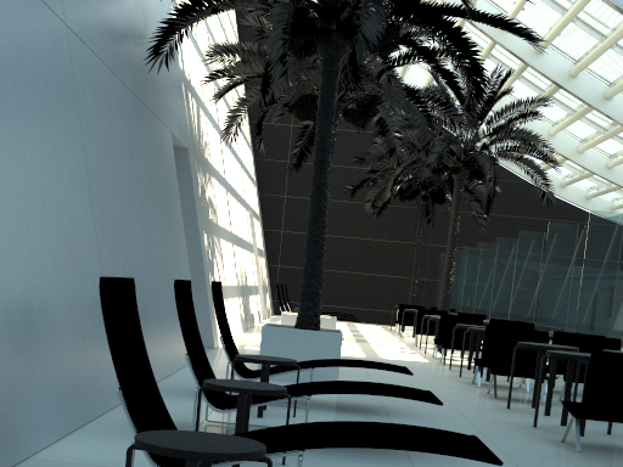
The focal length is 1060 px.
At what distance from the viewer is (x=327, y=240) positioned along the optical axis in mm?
38307

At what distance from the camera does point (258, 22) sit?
723 inches

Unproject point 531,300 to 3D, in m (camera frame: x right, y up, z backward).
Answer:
(4.38, -1.37, -21.47)

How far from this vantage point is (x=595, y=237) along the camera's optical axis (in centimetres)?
1585

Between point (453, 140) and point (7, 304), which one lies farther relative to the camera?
point (453, 140)

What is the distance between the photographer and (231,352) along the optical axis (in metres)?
10.6

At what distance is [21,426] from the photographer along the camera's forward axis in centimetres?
622

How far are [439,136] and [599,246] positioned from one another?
40.1 feet

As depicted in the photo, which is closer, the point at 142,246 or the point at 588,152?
the point at 142,246

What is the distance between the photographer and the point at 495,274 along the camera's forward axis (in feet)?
79.8

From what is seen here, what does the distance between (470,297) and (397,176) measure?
452cm

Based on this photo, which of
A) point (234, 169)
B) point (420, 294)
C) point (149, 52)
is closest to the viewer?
point (149, 52)

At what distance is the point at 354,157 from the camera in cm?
3561

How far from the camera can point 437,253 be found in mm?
38234

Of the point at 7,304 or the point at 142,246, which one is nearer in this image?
the point at 7,304

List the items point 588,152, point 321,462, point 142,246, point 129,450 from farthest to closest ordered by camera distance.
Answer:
1. point 588,152
2. point 142,246
3. point 321,462
4. point 129,450

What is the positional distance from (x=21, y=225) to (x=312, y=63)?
488 inches

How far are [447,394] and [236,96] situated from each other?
2113cm

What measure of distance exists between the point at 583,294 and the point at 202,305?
19.7ft

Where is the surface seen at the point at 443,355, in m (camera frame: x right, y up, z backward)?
(2.37, -2.20, -19.09)

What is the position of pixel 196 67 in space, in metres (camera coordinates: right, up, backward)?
(-2.21, 3.12, -21.00)

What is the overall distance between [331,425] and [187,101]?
13311 mm

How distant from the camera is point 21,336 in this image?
654 cm
